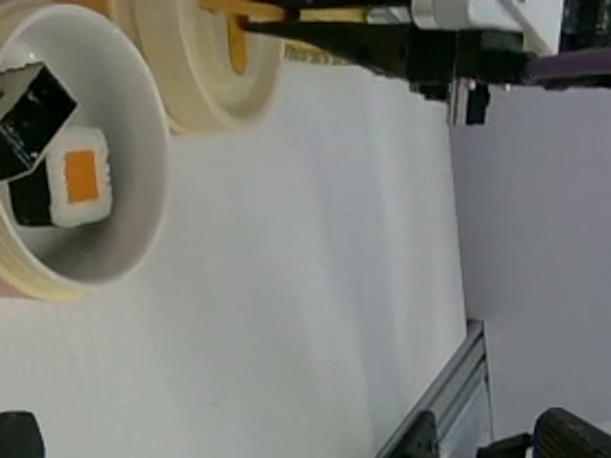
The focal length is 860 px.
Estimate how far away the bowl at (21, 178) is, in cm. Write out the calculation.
Real size ≈ 10.5 cm
Edges: (12, 295), (36, 2)
Size in the image = sqrt((36 - 12)^2 + (295 - 2)^2) = 294 px
Distance from the camera = focal length * real size / size in the image = 860 * 10.5 / 294 = 30.7 cm
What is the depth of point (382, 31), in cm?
34.4
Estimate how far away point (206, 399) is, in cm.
51.0
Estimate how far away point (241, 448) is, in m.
0.55
